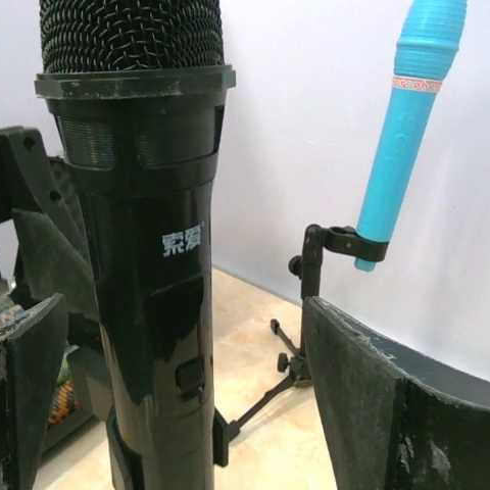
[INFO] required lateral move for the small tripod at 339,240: right
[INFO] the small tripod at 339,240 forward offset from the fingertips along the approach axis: 7.5 in
